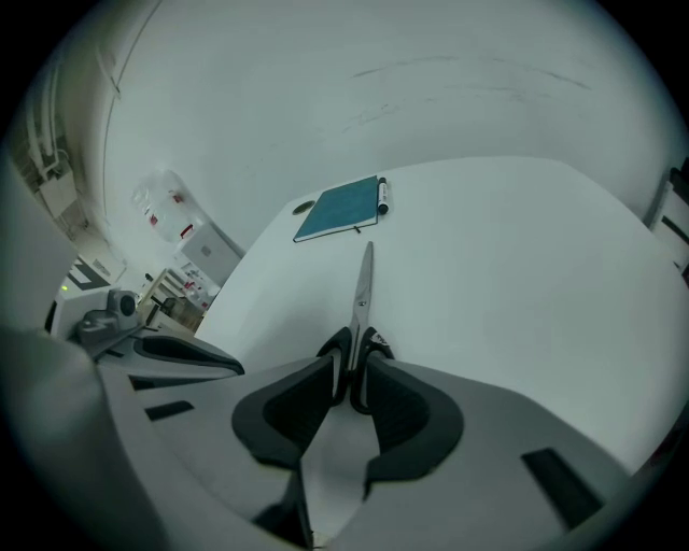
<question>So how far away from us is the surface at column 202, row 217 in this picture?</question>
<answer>0.855 metres from the camera.</answer>
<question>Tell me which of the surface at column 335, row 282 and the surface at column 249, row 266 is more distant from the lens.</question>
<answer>I'd go with the surface at column 249, row 266.</answer>
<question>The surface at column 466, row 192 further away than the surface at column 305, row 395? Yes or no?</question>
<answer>yes</answer>
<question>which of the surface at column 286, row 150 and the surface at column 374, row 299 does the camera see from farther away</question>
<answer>The surface at column 286, row 150.</answer>
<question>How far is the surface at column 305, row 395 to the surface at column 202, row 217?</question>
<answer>It's about 1.315 metres.</answer>
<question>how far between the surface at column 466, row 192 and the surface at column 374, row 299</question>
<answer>Approximately 0.245 metres.</answer>
